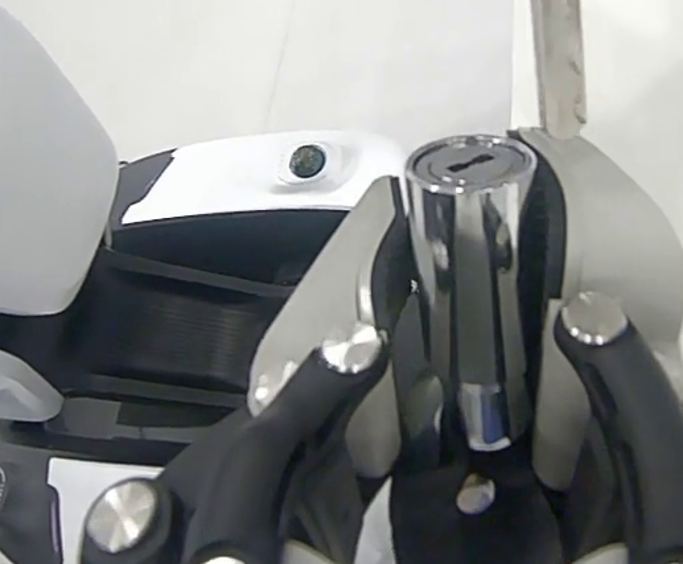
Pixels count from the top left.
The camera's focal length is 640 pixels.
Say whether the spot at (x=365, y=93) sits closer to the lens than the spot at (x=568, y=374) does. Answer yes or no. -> no
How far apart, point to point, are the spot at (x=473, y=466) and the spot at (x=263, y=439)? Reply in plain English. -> Measured point to point, the spot at (x=473, y=466) and the spot at (x=263, y=439) are 49 mm apart.
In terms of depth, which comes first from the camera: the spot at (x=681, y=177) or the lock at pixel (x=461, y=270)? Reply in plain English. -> Comparing the spot at (x=681, y=177) with the lock at pixel (x=461, y=270), the nearer to the camera is the lock at pixel (x=461, y=270).
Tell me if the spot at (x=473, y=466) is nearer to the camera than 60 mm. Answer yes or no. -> no
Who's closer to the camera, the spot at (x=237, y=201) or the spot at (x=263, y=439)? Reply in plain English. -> Looking at the spot at (x=237, y=201) and the spot at (x=263, y=439), the camera sits closer to the spot at (x=263, y=439).
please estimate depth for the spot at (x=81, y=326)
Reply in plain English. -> The z-distance from the camera to the spot at (x=81, y=326) is 784 mm.
